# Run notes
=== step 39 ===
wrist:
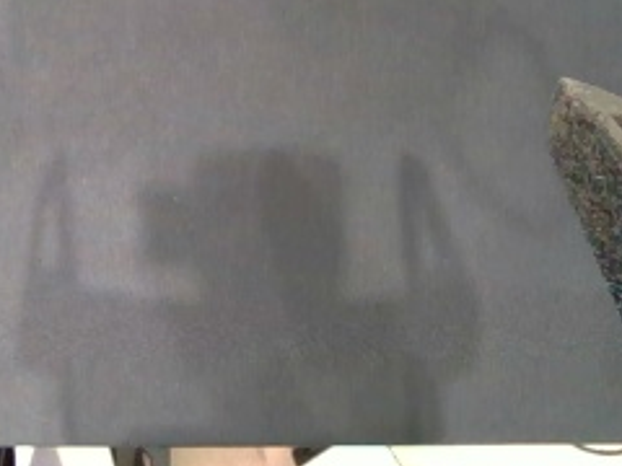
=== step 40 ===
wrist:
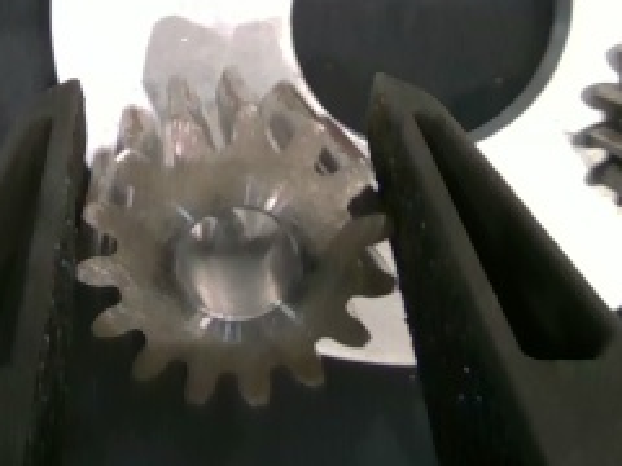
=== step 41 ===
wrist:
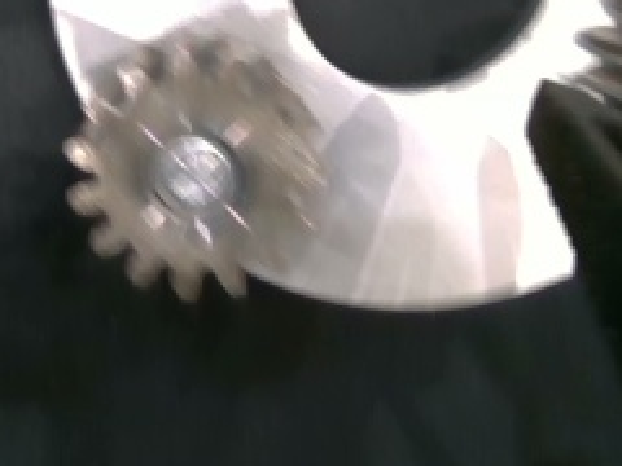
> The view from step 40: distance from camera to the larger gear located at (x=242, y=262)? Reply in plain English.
Looks like 109 mm.
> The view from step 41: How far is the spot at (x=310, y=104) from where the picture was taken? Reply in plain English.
That's 168 mm.
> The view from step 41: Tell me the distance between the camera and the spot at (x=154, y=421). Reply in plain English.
I'd estimate 190 mm.
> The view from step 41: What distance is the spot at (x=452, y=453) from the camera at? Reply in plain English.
The camera is 201 mm from the spot at (x=452, y=453).
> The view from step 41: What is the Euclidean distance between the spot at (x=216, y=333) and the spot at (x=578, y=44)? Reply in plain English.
Looks like 93 mm.
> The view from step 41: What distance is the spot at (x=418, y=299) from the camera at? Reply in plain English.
About 185 mm.
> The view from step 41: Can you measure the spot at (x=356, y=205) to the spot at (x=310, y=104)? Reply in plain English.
Straight line: 23 mm.
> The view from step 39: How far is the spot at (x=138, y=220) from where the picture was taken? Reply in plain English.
That's 243 mm.
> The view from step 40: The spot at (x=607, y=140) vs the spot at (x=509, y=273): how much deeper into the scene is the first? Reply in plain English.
73 mm more distance.
